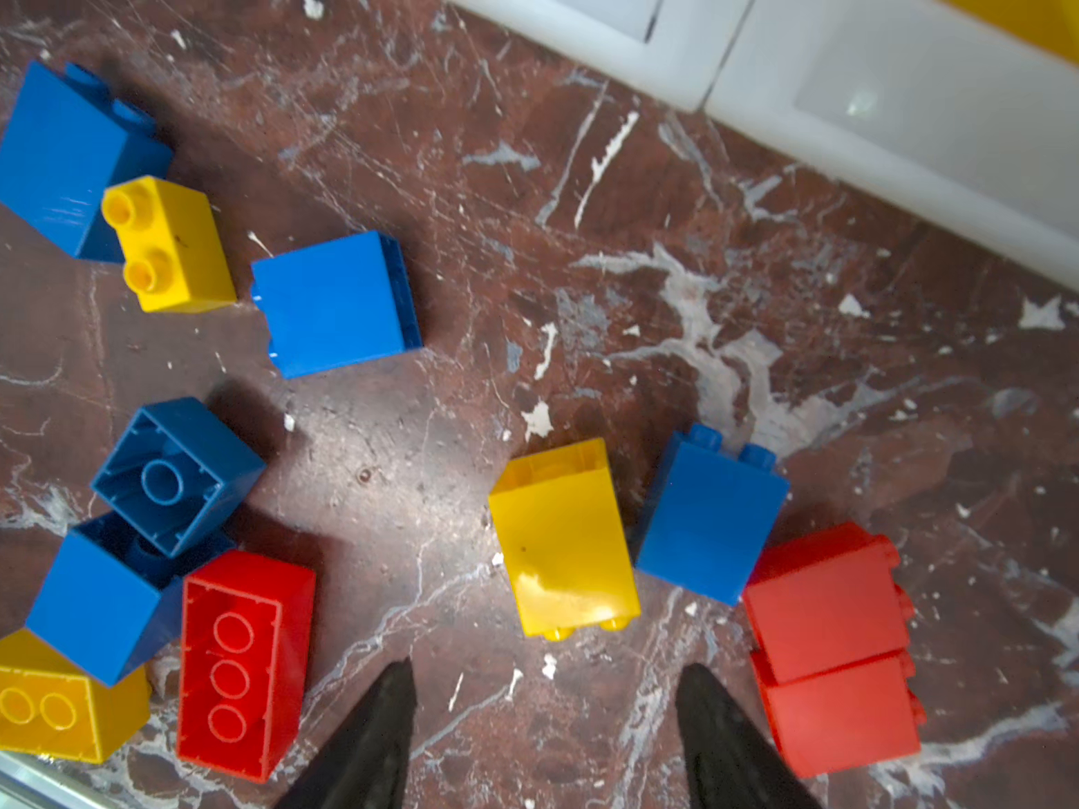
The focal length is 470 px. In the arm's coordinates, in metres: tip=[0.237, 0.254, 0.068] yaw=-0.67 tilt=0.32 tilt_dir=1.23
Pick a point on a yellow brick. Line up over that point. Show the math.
Yellow brick: at (554, 498)
Spot straight below the gripper: (556, 602)
Gap right in the picture ≈ -0.001 m
Gap up in the picture ≈ 0.027 m
Picture right, in the arm's axes = (cos(yaw), sin(yaw)) = (cos(-0.67), sin(-0.67)) = (0.784, -0.621)
Picture up, in the arm's axes = (-sin(yaw), cos(yaw)) = (0.621, 0.784)
Move = gap right × picture right + gap up × picture up = -0.001 × (0.784, -0.621) + 0.027 × (0.621, 0.784) = (0.016, 0.022) m
Target = tip + move = (0.237, 0.254) + (0.016, 0.022) = (0.253, 0.276) m
Distance to move = √(0.016² + 0.022²) = 0.027 m
Lined up already (within 0.02 m)? 0.027 ≥ 0.02, so no
